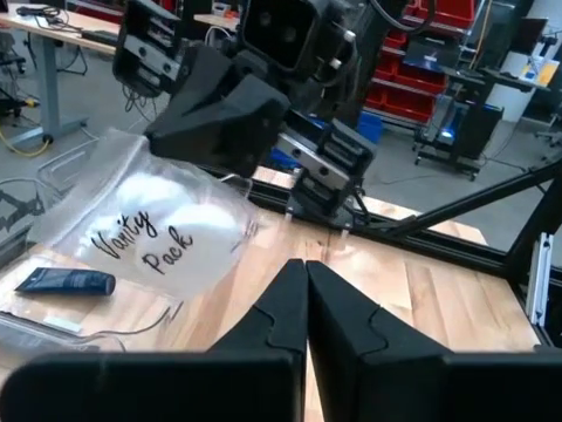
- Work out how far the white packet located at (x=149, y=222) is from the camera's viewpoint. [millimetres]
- around 185 mm
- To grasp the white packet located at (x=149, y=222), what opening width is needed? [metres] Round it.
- around 0.09 m
